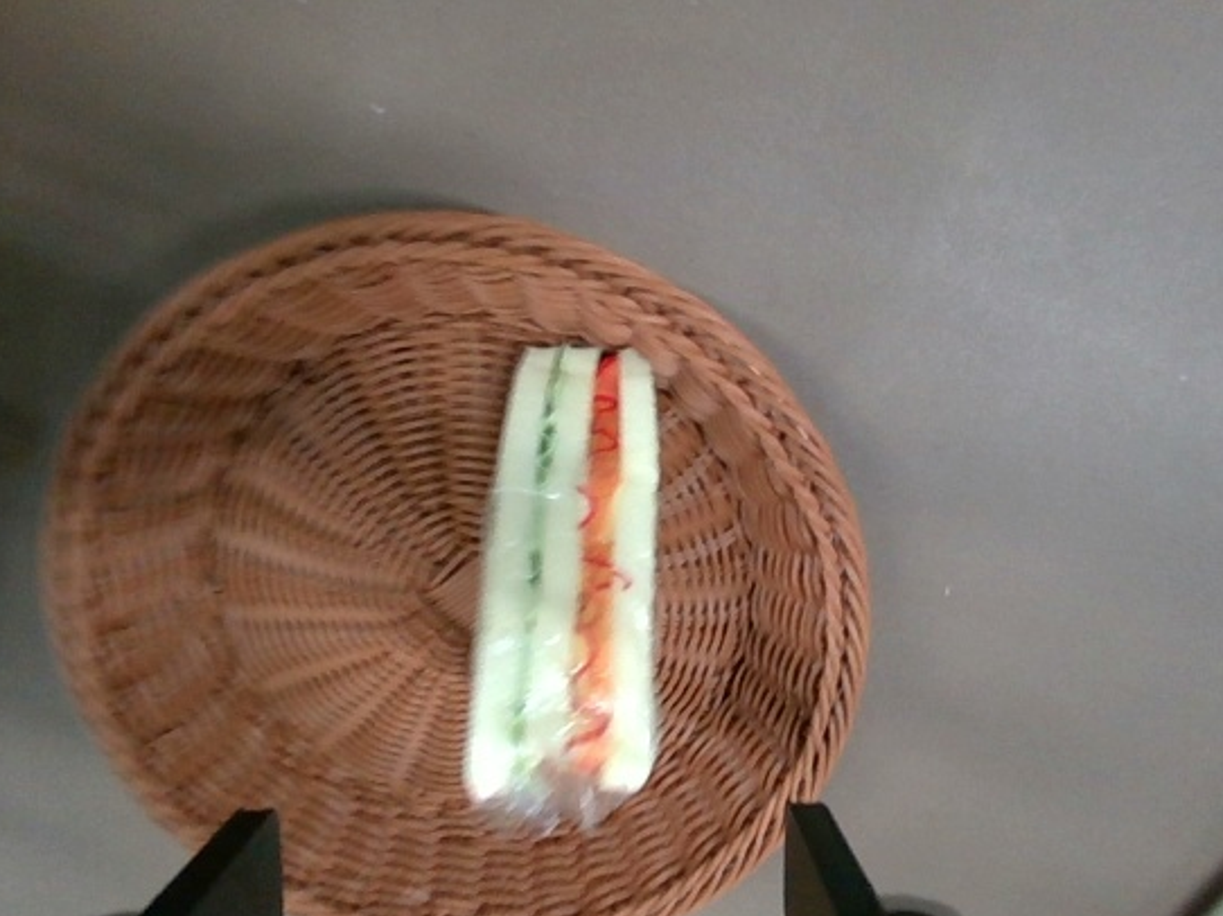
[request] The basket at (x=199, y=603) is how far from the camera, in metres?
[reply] 0.348
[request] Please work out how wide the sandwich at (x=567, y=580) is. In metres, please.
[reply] 0.051
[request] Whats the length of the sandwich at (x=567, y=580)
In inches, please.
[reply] 5.9
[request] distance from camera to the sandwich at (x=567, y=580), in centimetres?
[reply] 25.9
